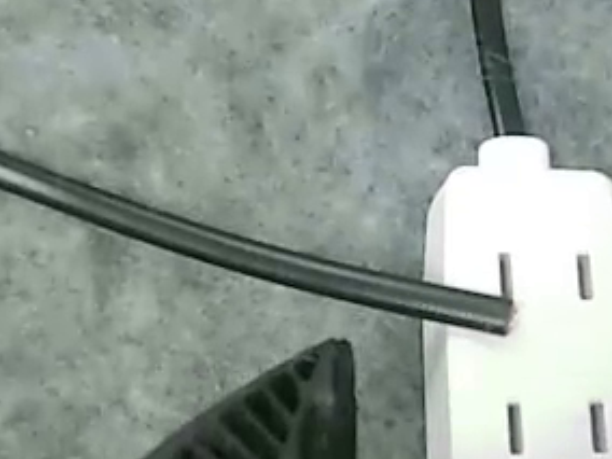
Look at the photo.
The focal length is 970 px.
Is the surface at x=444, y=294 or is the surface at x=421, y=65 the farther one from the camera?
the surface at x=421, y=65
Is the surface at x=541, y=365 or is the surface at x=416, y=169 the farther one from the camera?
the surface at x=416, y=169
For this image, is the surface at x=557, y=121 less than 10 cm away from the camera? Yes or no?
no
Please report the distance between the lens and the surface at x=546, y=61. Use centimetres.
around 16.6 cm
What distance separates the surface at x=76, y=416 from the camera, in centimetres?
around 14.9 cm
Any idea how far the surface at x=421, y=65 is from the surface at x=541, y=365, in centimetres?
around 5.7 cm
